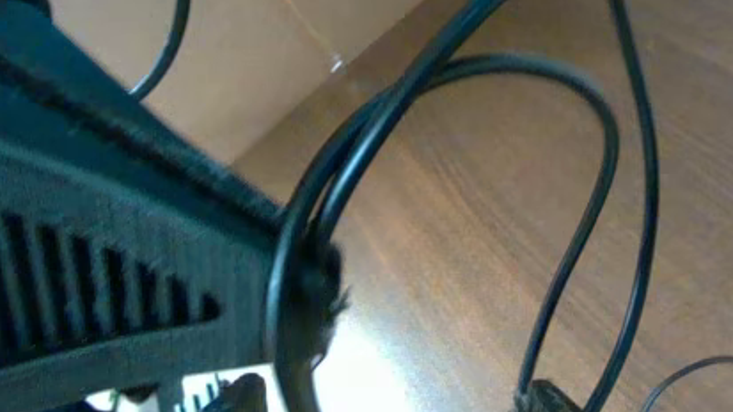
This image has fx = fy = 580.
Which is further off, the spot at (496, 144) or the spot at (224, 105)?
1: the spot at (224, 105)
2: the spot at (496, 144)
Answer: 1
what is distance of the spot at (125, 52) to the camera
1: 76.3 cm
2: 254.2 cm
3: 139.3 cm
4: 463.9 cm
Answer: 1
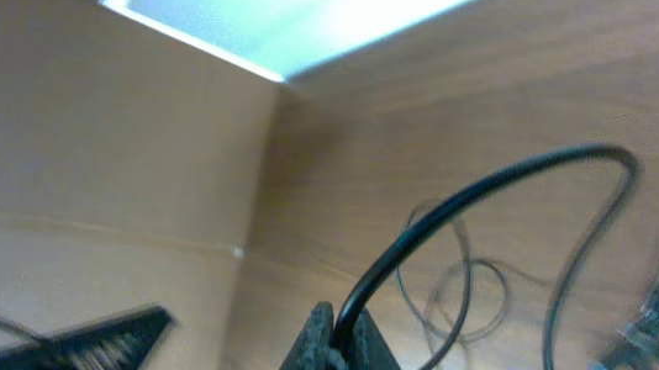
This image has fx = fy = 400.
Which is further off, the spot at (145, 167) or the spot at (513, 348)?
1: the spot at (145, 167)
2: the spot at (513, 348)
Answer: 1
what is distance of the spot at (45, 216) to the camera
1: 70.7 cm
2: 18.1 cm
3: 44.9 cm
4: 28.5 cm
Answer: 1
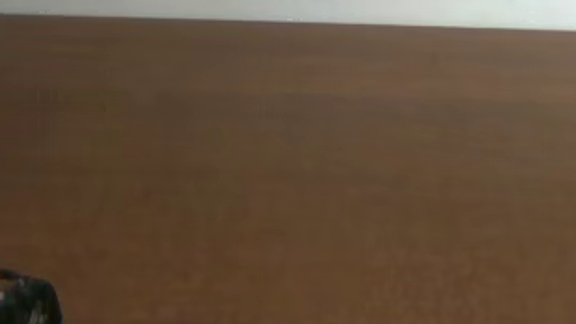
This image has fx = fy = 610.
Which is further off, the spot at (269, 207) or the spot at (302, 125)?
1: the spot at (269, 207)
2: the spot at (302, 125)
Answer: 2
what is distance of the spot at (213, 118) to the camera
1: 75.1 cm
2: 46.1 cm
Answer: 2
